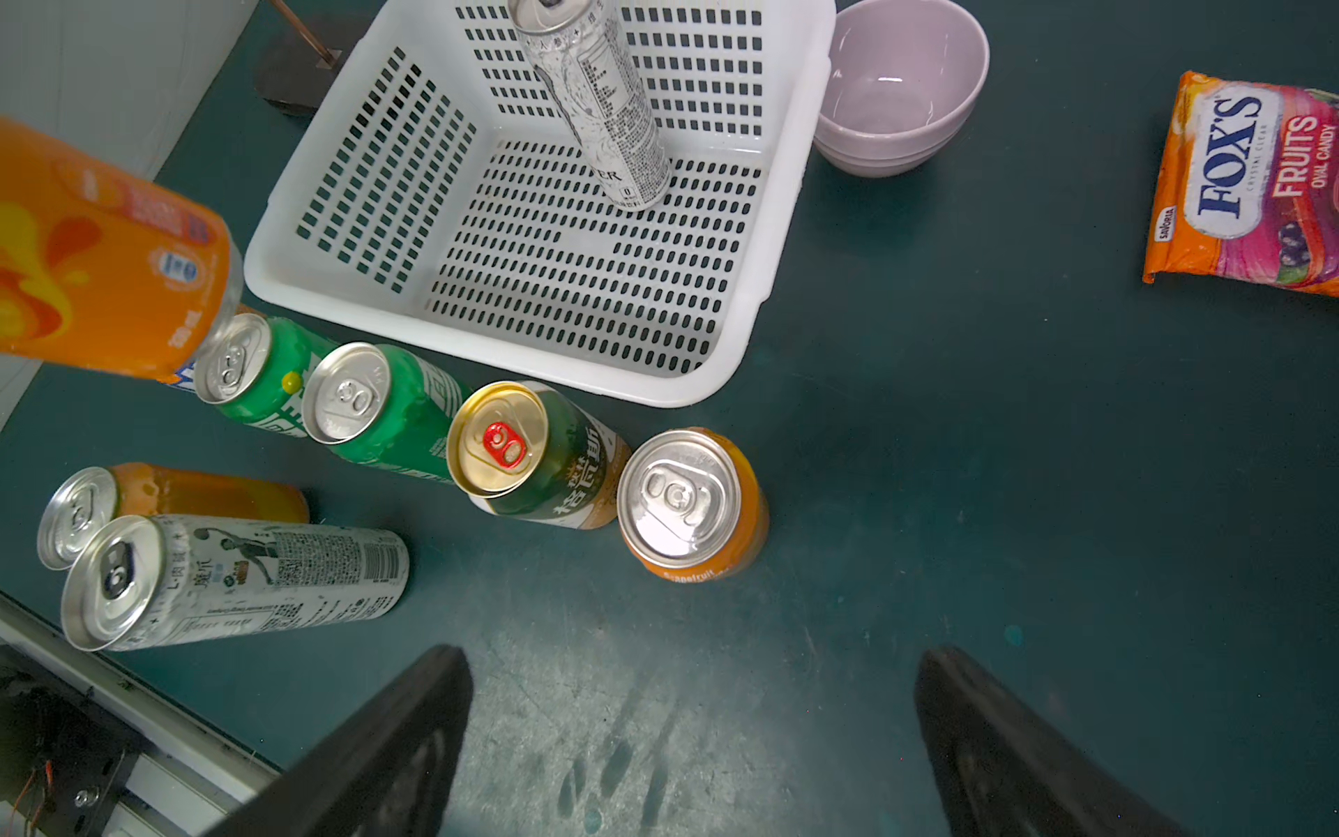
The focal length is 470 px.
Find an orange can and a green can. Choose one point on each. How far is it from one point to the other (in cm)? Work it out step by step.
Orange can: at (694, 518), depth ~ 19.8 cm
Green can: at (383, 402), depth ~ 25.0 cm
Gap across the image ~ 17.1 cm
Depth gap = 25.0 - 19.8 = 5.2 cm
Distance = sqrt(gap across the image**2 + depth gap**2) = sqrt(17.1**2 + 5.2**2) = 17.9 cm
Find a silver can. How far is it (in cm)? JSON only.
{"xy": [174, 579], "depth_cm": 21.4}
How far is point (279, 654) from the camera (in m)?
0.350
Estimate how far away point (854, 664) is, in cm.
27.3
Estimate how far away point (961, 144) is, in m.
0.355
